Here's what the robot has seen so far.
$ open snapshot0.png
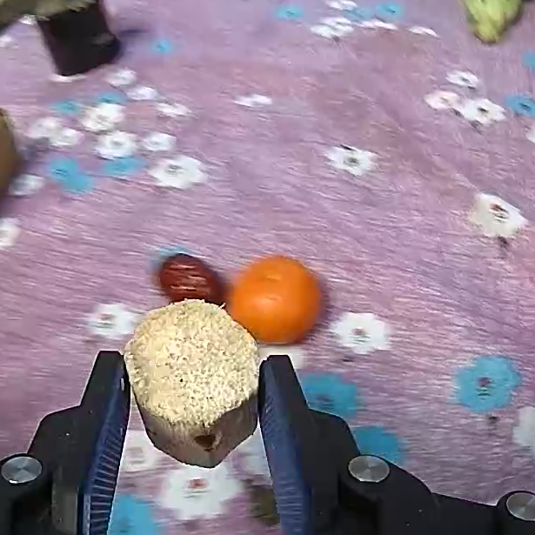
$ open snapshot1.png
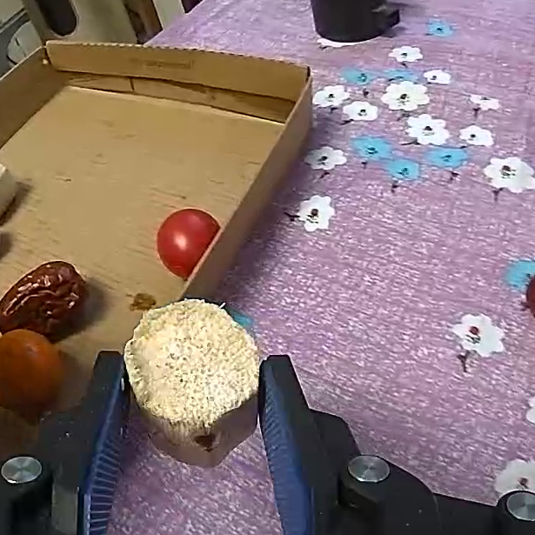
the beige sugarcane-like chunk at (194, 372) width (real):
2.8 cm
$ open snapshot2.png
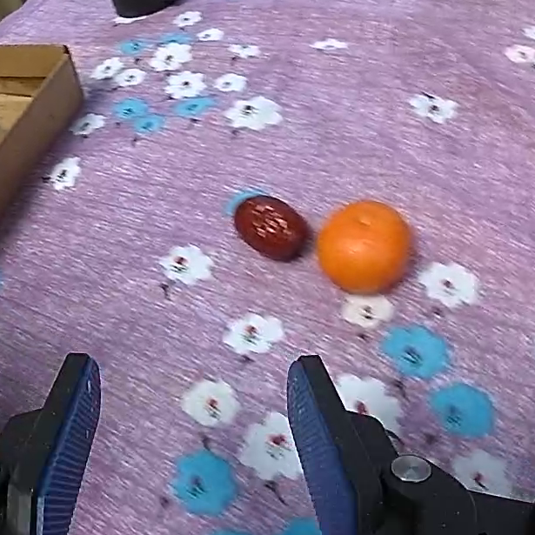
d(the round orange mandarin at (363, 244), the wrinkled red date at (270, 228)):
3.8 cm
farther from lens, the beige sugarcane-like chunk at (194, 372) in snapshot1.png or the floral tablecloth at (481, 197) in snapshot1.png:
the floral tablecloth
